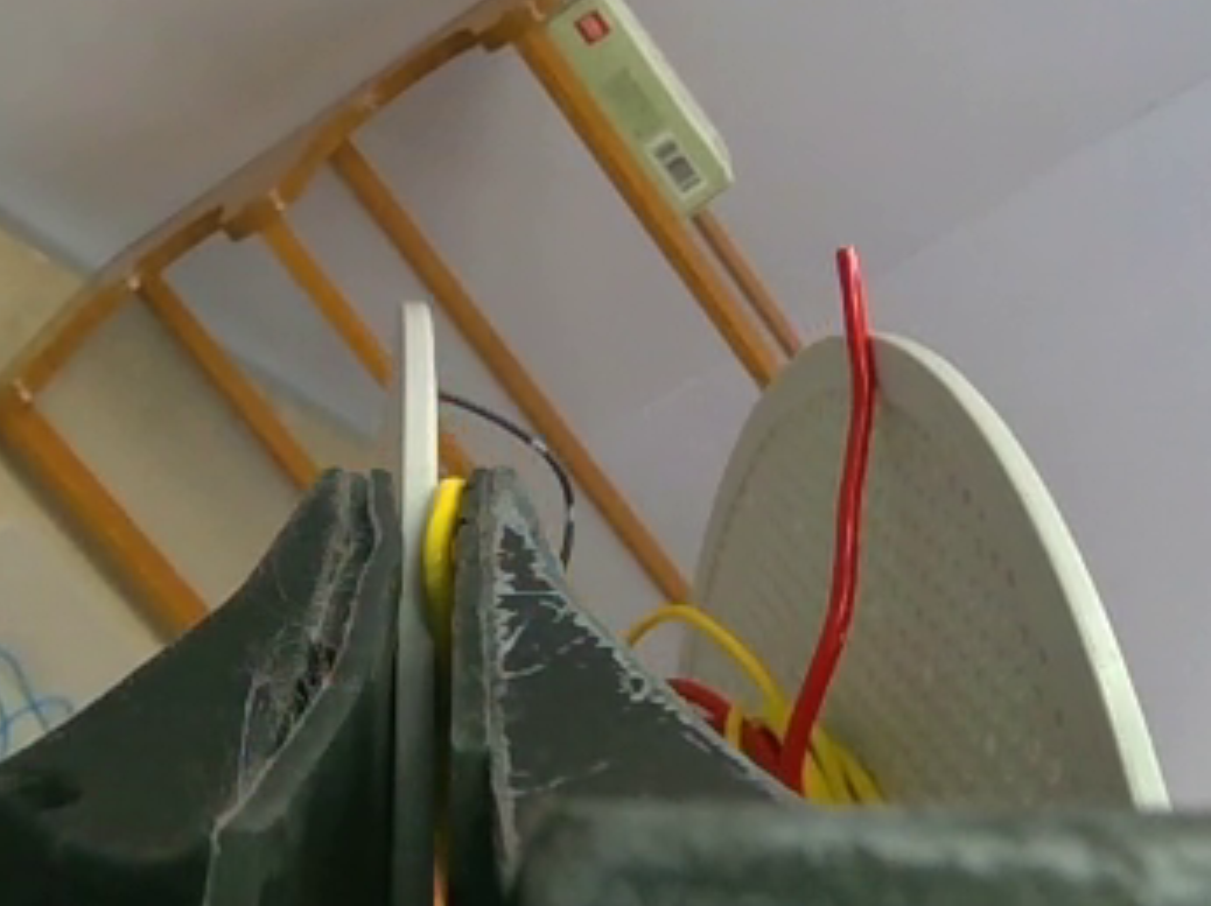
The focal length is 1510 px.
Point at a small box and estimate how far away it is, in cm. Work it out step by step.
Position in the image: (638, 92)
Edge pixels: (571, 2), (712, 198)
Span in pixels = √((712 − 571)² + (198 − 2)²) = 241 px
Physical span ≈ 11.1 cm
Distance = focal length × physical span ÷ span in pixels = 1510 × 11.1 ÷ 241 = 69.5 cm
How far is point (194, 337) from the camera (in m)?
0.826
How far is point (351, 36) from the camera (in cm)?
76.4
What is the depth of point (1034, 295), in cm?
95.4
